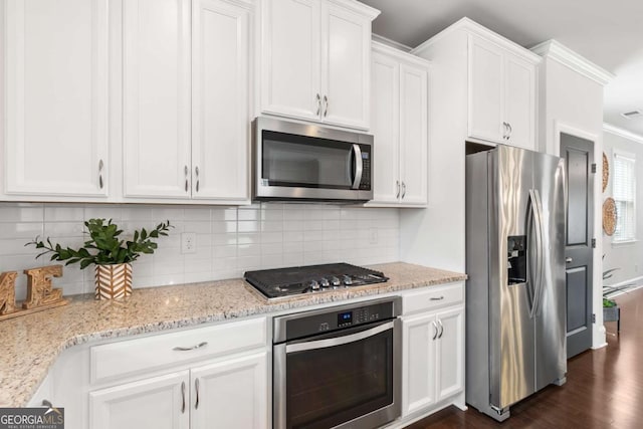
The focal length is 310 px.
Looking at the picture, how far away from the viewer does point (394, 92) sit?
2.27 m

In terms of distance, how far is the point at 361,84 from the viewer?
79.5 inches

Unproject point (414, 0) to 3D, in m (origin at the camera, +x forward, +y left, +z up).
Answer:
(2.17, -0.64, 1.48)

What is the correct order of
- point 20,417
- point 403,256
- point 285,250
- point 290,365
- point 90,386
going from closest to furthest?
point 20,417 < point 90,386 < point 290,365 < point 285,250 < point 403,256

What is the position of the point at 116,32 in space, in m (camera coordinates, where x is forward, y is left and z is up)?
(1.43, 0.93, 0.83)

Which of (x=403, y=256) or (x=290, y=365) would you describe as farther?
(x=403, y=256)

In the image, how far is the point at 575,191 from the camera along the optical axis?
2965 millimetres

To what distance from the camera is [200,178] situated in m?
1.60

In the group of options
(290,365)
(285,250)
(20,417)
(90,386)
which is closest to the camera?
(20,417)

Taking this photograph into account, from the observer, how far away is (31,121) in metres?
1.27

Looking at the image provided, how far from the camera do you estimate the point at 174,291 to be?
65.9 inches

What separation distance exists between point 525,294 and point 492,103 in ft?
4.55

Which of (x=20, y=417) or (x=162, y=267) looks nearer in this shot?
(x=20, y=417)

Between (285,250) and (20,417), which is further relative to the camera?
(285,250)

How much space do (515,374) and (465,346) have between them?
0.33 metres

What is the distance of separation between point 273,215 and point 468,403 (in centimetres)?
190

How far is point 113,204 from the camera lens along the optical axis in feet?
5.23

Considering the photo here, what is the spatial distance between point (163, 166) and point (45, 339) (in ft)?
2.68

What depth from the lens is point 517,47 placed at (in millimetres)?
2457

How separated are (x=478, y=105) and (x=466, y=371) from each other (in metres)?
1.88

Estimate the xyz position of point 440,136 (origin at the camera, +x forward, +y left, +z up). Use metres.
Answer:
(2.36, -0.90, 0.59)

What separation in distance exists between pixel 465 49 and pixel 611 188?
486cm

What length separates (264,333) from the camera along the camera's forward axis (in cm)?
144
